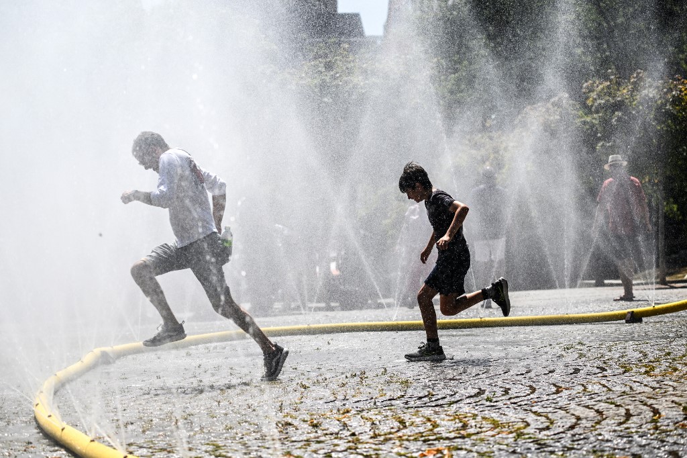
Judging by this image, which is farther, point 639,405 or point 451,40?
point 451,40

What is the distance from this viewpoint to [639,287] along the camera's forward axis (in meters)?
16.9

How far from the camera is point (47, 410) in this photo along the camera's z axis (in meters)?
4.95

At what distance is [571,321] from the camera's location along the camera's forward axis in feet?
29.9

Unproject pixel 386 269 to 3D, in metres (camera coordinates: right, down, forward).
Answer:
(0.97, 0.91, 20.89)

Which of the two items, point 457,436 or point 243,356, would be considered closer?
point 457,436

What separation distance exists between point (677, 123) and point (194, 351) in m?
12.5

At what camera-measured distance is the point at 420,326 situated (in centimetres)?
941

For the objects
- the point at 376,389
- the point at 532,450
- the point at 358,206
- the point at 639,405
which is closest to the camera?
the point at 532,450

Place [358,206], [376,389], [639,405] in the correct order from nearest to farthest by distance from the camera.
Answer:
[639,405]
[376,389]
[358,206]

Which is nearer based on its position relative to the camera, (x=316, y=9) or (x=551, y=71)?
(x=551, y=71)

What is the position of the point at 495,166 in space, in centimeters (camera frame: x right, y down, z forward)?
(334, -138, 2053)

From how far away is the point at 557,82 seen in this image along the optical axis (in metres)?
27.4

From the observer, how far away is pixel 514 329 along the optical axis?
9.16m

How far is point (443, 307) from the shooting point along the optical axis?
7.06m

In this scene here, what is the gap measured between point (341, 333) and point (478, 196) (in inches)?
151

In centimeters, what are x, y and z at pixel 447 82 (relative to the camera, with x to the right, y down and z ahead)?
(331, -469, 2983)

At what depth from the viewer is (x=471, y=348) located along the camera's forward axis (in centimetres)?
749

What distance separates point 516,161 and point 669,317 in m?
11.1

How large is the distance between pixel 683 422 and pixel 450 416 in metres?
1.06

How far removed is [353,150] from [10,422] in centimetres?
2051

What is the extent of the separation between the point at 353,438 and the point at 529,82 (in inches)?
987

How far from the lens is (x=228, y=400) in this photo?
5367 millimetres
